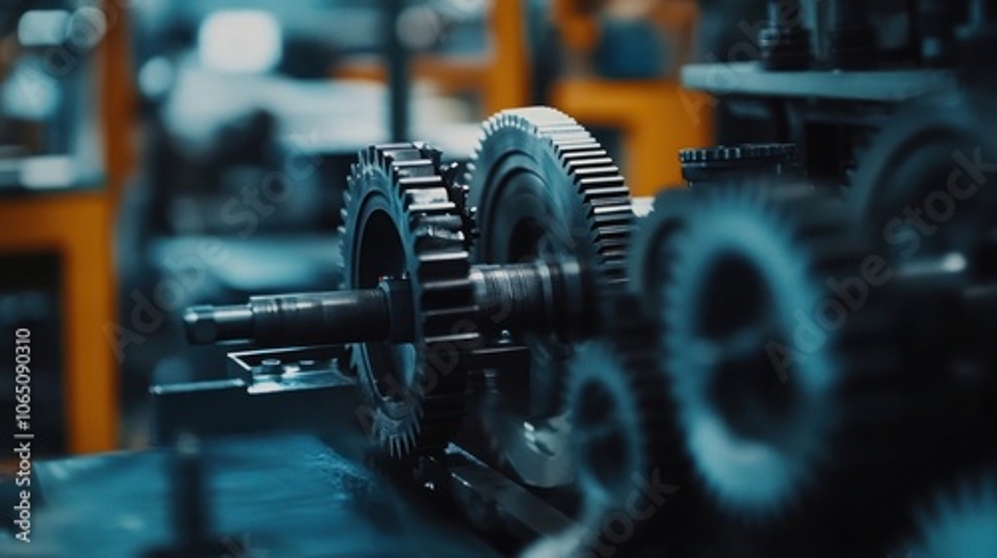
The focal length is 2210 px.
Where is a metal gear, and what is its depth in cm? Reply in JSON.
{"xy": [547, 224], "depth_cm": 163.4}
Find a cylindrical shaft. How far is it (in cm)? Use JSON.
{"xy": [395, 309], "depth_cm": 153.7}
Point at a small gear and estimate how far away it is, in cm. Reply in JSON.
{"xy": [760, 345], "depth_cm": 123.7}
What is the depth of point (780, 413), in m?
1.24
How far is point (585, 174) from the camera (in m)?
1.57
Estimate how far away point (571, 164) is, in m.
1.58
